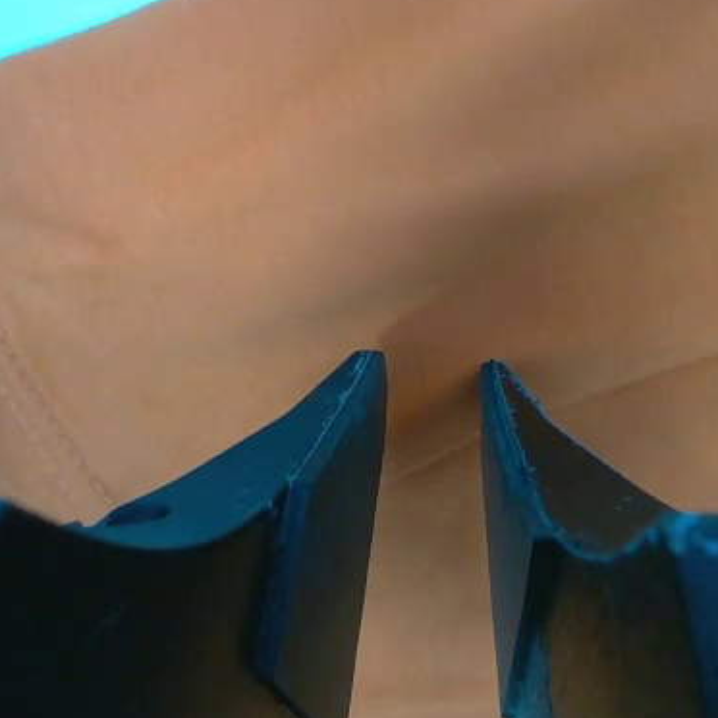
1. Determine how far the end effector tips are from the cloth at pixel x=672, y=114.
Around 6.8 centimetres, I'd say.
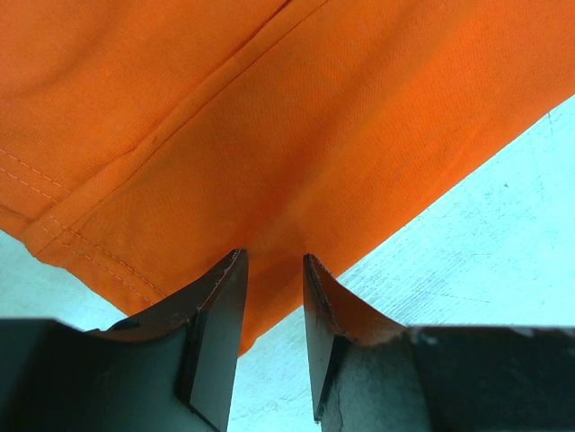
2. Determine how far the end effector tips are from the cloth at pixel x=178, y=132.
Around 6.3 centimetres, I'd say.
